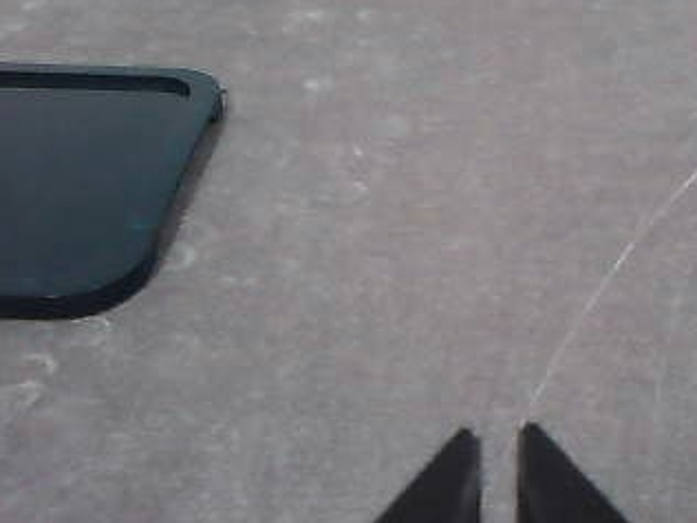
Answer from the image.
is the point at (x=5, y=190) behind the point at (x=550, y=345) depth-wise
A: Yes
B: No
=> A
The point at (x=54, y=201) further away than the point at (x=411, y=14)?
A: Yes
B: No
=> B
Less than 70 centimetres from the camera: is that where the point at (x=462, y=239) is?
A: Yes
B: No
=> A
How far does the camera sit from the point at (x=682, y=208)?
A: 37.1 centimetres
B: 25.5 centimetres
=> A
Tell me the distance from the viewpoint to the point at (x=415, y=73).
A: 22.7 centimetres
B: 15.8 centimetres
C: 46.8 centimetres
D: 32.6 centimetres
=> C
What's the length of the vector from the point at (x=5, y=190) to the point at (x=462, y=239)?
A: 29.9 centimetres
B: 16.5 centimetres
=> B
